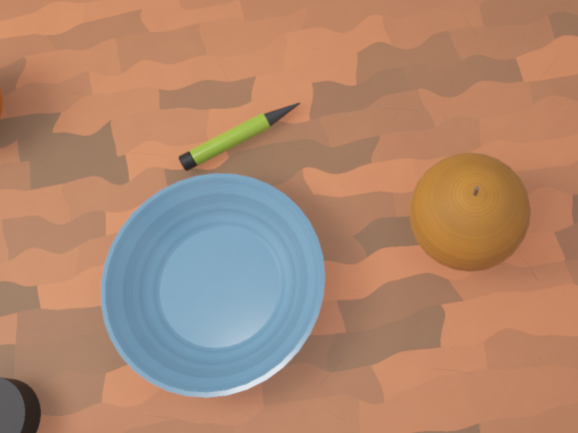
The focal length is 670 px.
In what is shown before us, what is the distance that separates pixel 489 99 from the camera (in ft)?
1.542

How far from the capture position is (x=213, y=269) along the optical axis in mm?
459

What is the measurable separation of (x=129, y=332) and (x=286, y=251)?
114 mm

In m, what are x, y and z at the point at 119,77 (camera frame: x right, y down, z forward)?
(-0.129, -0.106, 0.522)

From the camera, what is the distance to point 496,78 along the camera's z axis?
474mm

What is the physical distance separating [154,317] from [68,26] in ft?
0.824

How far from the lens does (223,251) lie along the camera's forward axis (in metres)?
0.462

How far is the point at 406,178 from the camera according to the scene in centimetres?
46.2

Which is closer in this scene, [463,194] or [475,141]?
[463,194]

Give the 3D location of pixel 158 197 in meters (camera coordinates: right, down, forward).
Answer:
(-0.088, -0.013, 0.460)

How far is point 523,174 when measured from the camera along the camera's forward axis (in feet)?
1.475

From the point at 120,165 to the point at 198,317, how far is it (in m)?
0.132

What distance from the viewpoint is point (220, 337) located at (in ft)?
1.456

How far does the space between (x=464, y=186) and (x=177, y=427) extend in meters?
0.238

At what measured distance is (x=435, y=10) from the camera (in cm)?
49.8
